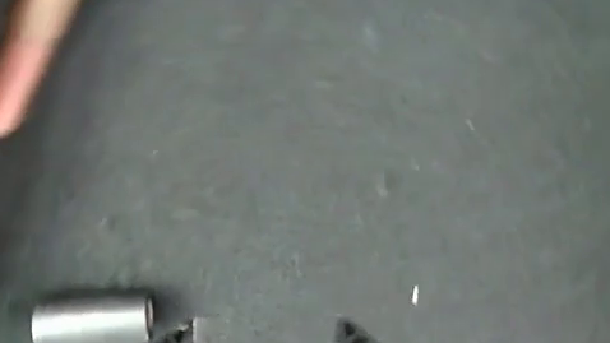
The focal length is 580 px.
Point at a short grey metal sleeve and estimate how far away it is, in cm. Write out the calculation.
Pixel: (110, 321)
Endpoints: (31, 327), (152, 320)
Apparent size = √((152 − 31)² + (327 − 320)²) = 121 px
Physical size ≈ 4.0 cm
Depth = focal length × physical size ÷ apparent size = 580 × 4.0 ÷ 121 = 19.2 cm
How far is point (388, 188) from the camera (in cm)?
18.4
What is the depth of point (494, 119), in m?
0.176
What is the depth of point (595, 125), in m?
0.179
